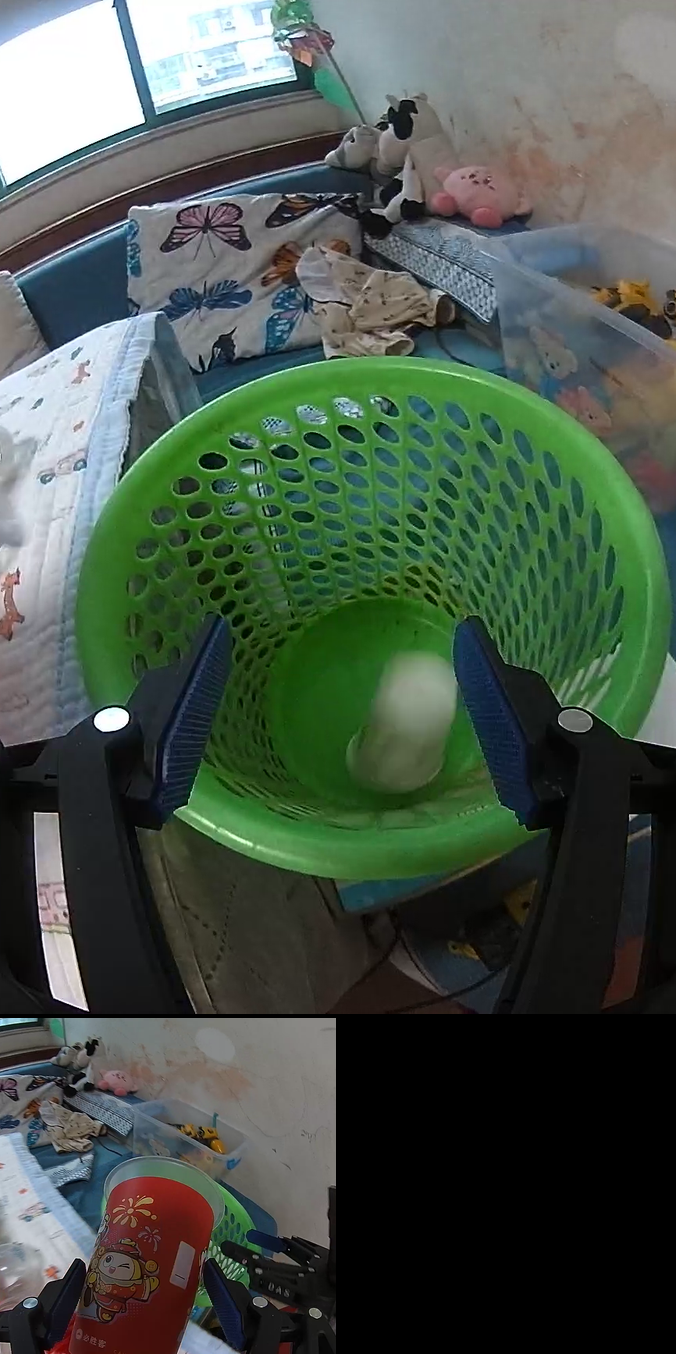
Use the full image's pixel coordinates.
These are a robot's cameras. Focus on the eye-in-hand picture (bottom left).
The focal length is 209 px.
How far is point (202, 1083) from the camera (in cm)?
79.6
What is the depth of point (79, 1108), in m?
1.047
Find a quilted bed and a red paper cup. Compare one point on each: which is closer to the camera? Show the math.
Quilted bed: pixel (15, 1168), depth ≈ 33.6 cm
Red paper cup: pixel (144, 1269), depth ≈ 9.3 cm
Comparison: 9.3 < 33.6
Closer to the camera: red paper cup
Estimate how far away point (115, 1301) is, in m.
0.089
